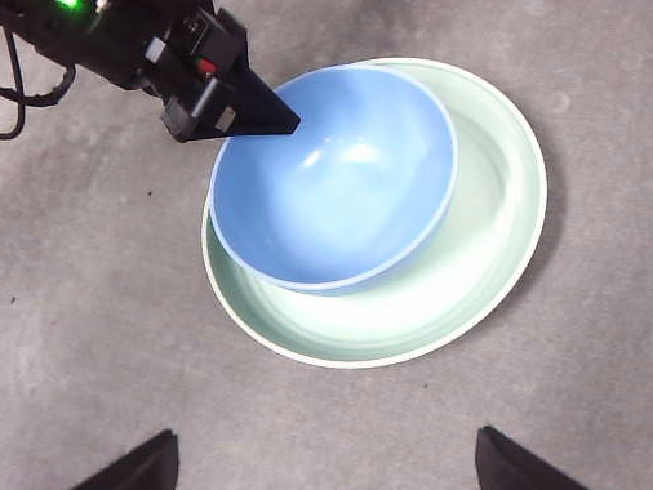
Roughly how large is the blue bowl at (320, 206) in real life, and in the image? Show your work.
Actual span ~ 13.4 cm
Edges: (248, 270), (425, 89)
Span in the image = sqrt((425 - 248)**2 + (270 - 89)**2) = 253 px
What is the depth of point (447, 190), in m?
0.291
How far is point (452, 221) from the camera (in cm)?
33.4
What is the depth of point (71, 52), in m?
0.268
